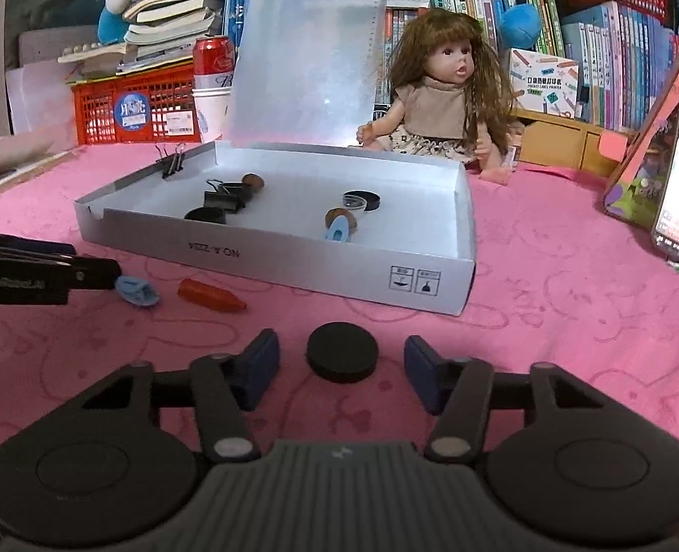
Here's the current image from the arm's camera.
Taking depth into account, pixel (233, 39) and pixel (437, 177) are 43.7 centimeters apart.
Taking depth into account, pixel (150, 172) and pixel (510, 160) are 46.8 centimeters apart.
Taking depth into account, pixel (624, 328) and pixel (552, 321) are 5.6 centimeters apart.
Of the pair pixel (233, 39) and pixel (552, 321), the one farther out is pixel (233, 39).
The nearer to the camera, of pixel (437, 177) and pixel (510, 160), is pixel (437, 177).
